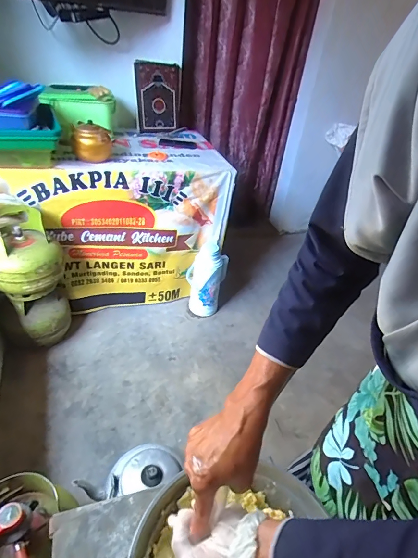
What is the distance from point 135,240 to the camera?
1441 millimetres

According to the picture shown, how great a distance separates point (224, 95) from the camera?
6.126 ft

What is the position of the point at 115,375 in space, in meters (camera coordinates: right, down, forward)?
(-0.364, 0.374, 1.330)

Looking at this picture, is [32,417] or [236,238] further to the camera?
[236,238]

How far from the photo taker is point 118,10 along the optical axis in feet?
3.922

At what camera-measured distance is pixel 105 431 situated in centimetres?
113.5

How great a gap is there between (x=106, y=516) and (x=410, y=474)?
0.499 m

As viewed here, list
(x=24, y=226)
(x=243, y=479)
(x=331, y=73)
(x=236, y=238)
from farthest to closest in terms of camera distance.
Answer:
(x=236, y=238)
(x=331, y=73)
(x=24, y=226)
(x=243, y=479)

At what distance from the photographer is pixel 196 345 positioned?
1.513 meters

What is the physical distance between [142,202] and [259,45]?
3.615ft

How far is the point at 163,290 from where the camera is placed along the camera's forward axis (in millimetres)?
1629

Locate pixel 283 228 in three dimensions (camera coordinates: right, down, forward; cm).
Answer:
(50.1, -33.7, 230.1)

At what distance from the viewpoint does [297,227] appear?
2305 millimetres

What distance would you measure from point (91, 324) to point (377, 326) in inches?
56.71

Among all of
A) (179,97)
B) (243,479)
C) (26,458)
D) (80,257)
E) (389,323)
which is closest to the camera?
(389,323)

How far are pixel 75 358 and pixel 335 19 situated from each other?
195.3 centimetres

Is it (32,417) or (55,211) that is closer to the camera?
(32,417)

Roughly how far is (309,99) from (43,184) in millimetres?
1482

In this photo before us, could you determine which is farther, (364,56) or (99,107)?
(364,56)

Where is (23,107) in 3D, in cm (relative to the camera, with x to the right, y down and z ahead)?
(-56.4, -51.9, 104.2)

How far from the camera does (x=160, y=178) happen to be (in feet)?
4.184

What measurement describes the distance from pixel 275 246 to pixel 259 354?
77.50 inches

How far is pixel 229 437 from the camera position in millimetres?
371
